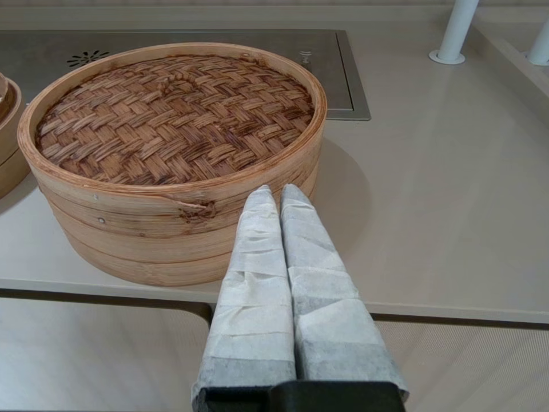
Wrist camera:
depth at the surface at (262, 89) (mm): 397
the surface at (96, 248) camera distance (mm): 295
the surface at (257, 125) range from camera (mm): 358
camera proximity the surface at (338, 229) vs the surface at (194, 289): surface at (194, 289)
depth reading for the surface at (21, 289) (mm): 324
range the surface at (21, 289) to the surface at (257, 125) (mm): 271
